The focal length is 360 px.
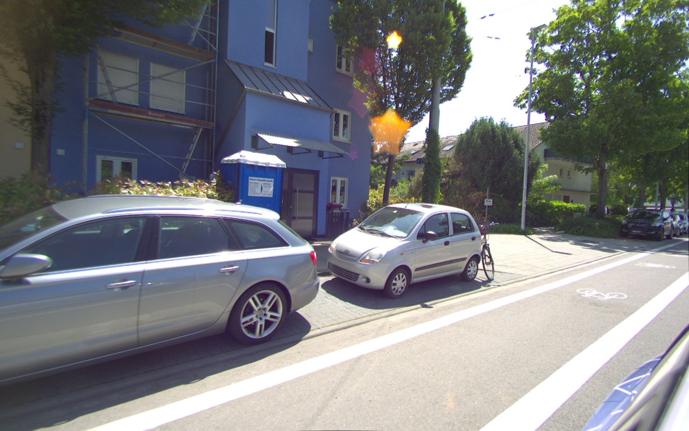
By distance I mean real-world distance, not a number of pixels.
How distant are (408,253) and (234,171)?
435cm

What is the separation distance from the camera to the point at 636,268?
31.3ft

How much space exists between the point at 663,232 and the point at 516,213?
7.13 m

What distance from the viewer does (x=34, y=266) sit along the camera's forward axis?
2567 millimetres

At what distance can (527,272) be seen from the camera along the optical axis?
853cm

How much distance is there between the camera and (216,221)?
3793 millimetres

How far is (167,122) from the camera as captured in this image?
10362 mm

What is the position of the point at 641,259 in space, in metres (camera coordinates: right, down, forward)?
(9.58, 1.48, 11.32)

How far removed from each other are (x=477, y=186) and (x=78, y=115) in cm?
1974

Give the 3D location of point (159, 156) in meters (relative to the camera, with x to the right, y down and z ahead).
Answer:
(-4.83, -1.42, 9.55)

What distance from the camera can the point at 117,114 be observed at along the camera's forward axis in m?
9.55

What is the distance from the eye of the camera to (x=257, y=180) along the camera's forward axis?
7.94 metres

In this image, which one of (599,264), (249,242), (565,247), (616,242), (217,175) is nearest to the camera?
(249,242)

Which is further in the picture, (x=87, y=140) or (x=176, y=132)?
(x=176, y=132)

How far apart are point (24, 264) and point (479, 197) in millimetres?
21036

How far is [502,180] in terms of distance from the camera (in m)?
20.6

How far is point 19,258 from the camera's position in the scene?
2542mm

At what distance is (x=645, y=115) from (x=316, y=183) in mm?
22511

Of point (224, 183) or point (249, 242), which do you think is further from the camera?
point (224, 183)

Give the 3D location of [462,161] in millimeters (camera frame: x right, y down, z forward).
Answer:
(7771, -3064, 22524)

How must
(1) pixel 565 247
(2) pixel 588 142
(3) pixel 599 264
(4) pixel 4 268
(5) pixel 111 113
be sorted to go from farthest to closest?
(2) pixel 588 142
(1) pixel 565 247
(3) pixel 599 264
(5) pixel 111 113
(4) pixel 4 268

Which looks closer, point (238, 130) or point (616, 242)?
point (238, 130)

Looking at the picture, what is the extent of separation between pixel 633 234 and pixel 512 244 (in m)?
13.8
